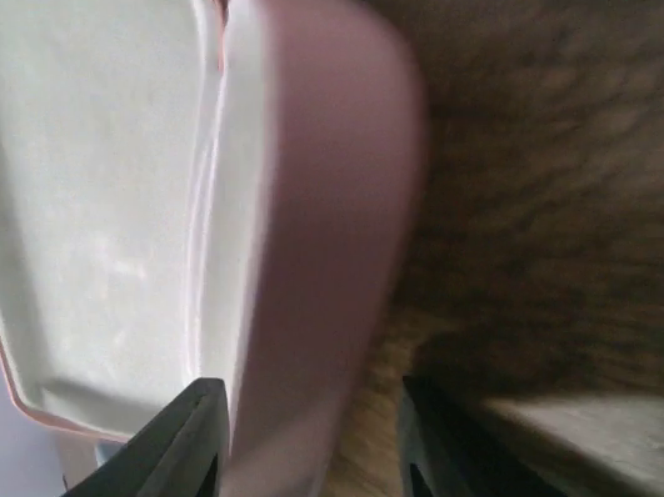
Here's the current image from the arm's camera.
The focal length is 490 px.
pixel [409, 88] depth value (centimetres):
7.5
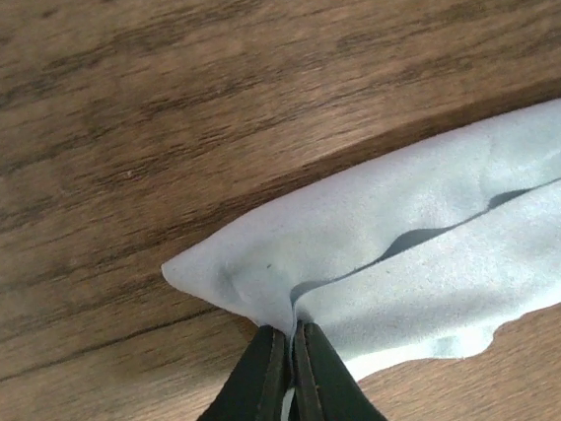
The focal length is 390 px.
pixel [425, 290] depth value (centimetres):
9.3
